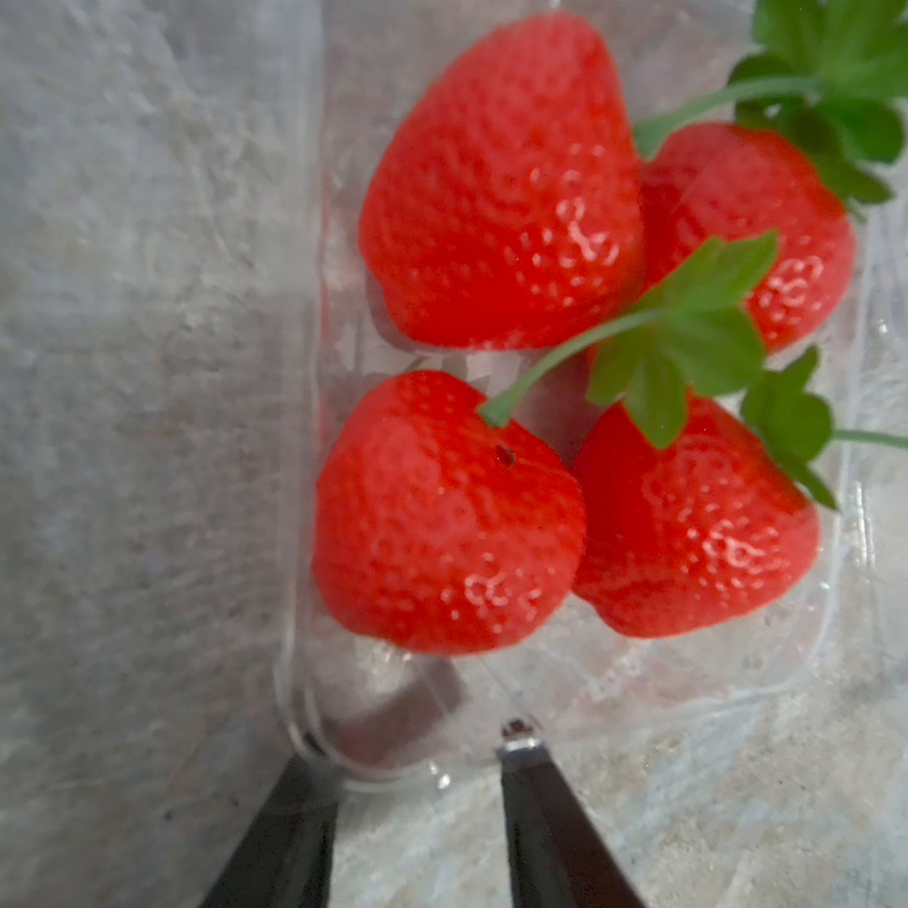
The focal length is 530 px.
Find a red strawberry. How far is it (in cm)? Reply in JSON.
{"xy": [499, 219], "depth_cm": 7.1}
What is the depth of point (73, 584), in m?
0.08
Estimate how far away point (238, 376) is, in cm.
8.6
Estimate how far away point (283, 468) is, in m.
0.09
